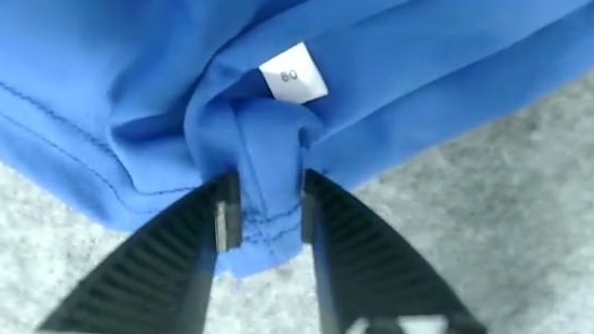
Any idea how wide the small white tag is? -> 0.5 inches.
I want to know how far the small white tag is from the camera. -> 5.0 inches.
